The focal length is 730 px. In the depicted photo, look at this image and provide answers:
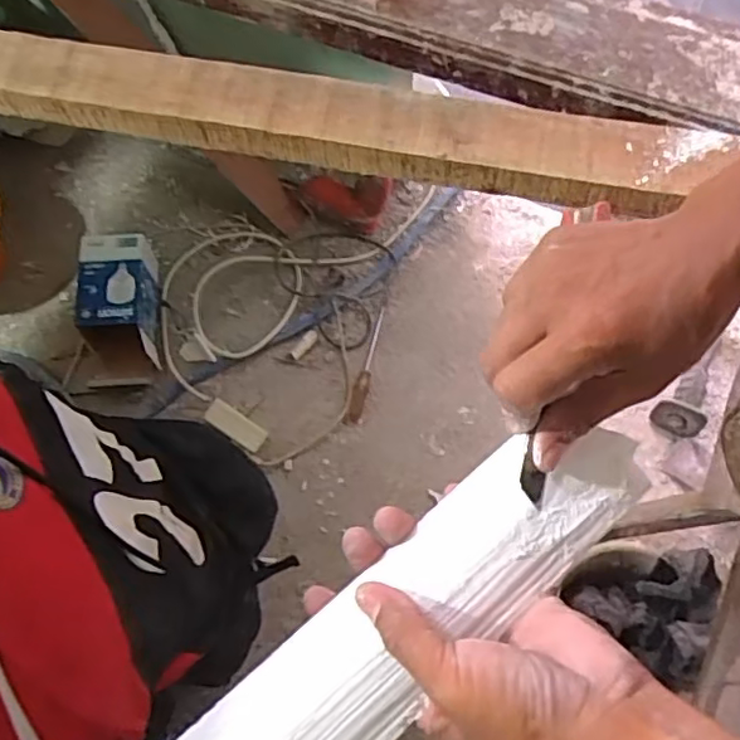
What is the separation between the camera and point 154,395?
4.147ft

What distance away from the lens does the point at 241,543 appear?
84.8cm

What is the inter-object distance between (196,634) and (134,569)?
187 mm

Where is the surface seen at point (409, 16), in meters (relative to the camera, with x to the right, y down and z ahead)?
(0.035, -0.314, 0.651)

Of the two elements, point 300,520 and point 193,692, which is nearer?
point 193,692

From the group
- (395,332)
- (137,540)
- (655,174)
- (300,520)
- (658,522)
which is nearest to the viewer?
(655,174)

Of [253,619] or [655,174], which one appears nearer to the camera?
[655,174]

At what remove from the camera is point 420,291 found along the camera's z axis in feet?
4.539

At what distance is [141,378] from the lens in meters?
1.240

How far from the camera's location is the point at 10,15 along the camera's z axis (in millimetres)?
1467

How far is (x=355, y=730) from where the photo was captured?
1.151 feet

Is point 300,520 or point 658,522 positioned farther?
point 300,520

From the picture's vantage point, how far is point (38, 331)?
133.0 centimetres

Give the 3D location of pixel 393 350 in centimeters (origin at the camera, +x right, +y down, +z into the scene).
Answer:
(4.2, -3.5, 131.8)

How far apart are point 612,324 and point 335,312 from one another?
1.017 meters

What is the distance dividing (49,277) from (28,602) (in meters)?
1.020

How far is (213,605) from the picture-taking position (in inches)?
30.30

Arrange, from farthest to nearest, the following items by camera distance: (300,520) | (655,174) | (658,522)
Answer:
(300,520) > (658,522) > (655,174)

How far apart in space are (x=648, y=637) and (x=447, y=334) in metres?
0.608

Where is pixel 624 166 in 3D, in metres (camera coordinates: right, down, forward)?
(0.169, -0.134, 0.485)

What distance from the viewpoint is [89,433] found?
0.675 metres

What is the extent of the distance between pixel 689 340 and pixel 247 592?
644mm

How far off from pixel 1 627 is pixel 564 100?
0.593m
